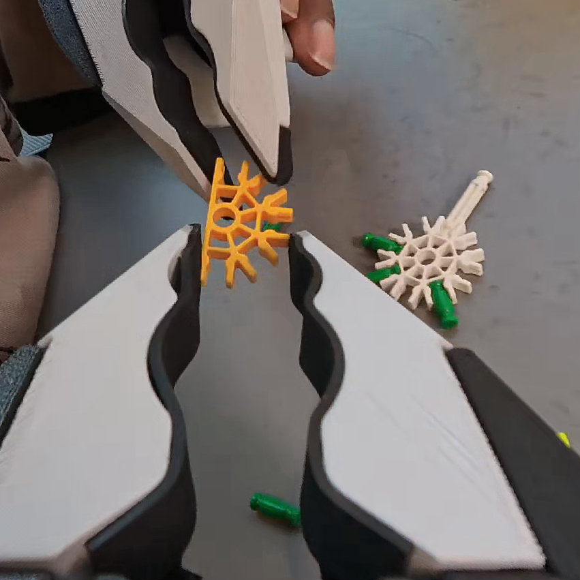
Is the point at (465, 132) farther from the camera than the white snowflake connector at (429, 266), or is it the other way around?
the point at (465, 132)
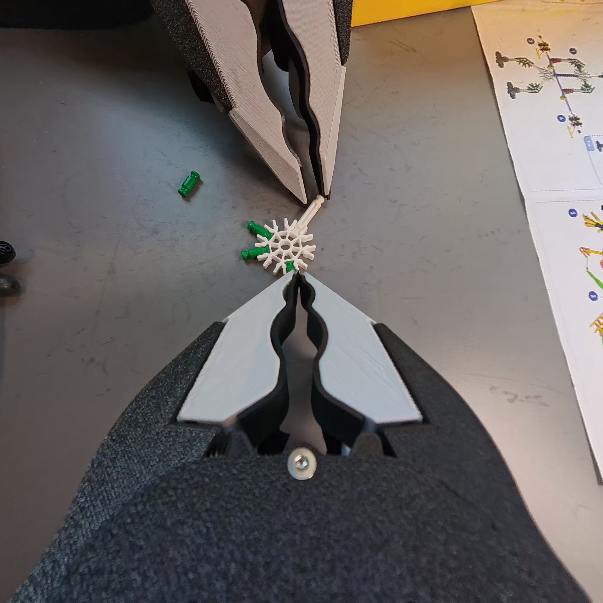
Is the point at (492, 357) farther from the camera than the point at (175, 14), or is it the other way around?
the point at (492, 357)
